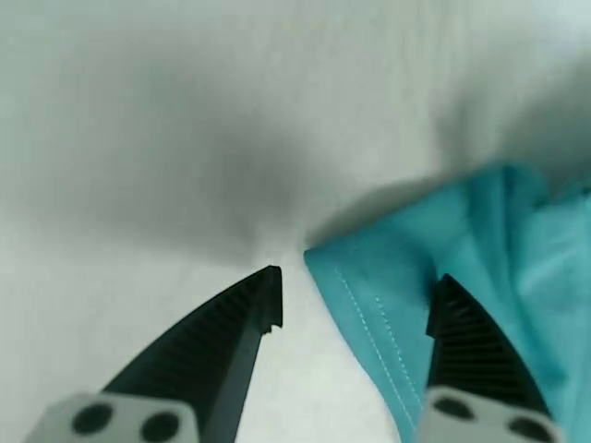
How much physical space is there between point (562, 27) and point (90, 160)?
145 mm

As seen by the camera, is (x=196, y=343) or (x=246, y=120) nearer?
(x=196, y=343)

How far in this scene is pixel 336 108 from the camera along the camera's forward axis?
0.124 m

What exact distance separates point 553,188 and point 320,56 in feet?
0.290

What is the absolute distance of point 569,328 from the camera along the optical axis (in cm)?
14.9

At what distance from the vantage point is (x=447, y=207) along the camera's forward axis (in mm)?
136

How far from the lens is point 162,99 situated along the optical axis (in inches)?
4.60

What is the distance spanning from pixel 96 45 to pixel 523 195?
0.451ft

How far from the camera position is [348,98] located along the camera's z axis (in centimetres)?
12.3

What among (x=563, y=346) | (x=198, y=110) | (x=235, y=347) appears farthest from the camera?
(x=563, y=346)

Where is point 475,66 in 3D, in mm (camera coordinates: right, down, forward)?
(51, -46, 124)

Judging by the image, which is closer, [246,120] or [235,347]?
[235,347]

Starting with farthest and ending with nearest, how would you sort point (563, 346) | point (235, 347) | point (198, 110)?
point (563, 346), point (198, 110), point (235, 347)

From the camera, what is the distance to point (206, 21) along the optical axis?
0.112m

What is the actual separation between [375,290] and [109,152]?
9.2cm

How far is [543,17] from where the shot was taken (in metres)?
0.122

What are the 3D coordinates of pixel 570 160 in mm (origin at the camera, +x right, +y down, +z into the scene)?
(87, -20, 137)

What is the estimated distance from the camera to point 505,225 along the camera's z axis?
0.142 m

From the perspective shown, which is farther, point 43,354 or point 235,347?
point 43,354

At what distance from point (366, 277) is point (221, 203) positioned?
5.2 centimetres

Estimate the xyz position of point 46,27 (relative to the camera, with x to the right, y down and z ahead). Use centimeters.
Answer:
(-6.8, -5.2, 11.0)

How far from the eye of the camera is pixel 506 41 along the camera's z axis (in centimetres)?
12.3

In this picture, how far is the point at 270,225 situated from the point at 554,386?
12.3cm
